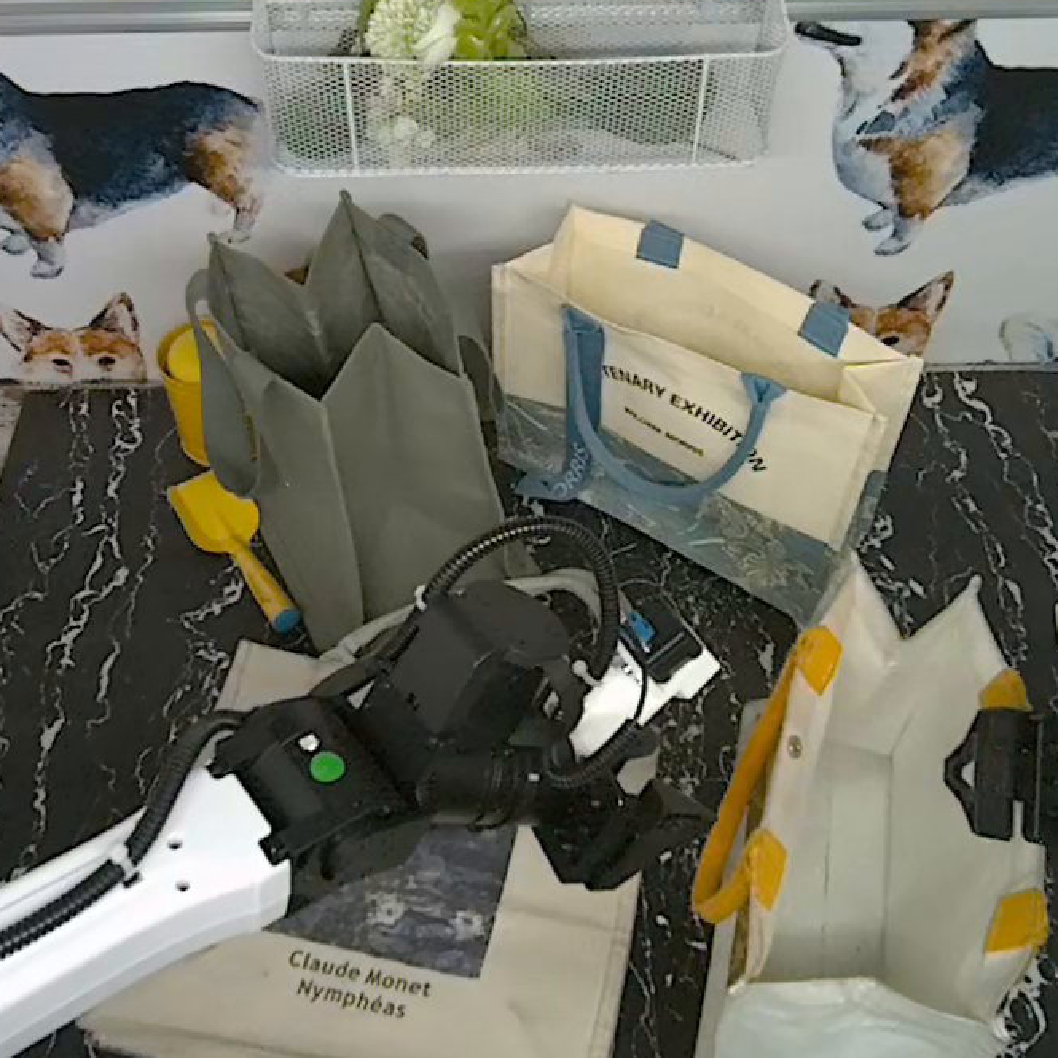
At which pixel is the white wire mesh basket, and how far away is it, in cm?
(619, 66), 86.0 cm
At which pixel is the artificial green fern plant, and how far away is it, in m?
(456, 2), 0.834 m
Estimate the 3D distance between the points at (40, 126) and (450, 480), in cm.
48.8
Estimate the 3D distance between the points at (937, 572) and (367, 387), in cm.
55.2
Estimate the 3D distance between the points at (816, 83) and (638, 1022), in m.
0.756
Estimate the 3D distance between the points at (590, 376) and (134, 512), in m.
0.461
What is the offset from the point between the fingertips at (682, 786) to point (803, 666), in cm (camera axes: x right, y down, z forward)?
8.8, -6.0, 6.5
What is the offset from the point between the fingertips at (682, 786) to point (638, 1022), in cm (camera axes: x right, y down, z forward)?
-1.0, 20.0, 13.6
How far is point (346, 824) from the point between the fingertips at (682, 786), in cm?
26.1
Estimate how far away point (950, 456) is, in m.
1.177
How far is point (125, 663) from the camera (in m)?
1.033
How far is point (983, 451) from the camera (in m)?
1.181
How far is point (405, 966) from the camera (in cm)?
84.7
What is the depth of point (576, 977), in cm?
83.5
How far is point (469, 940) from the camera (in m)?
0.860
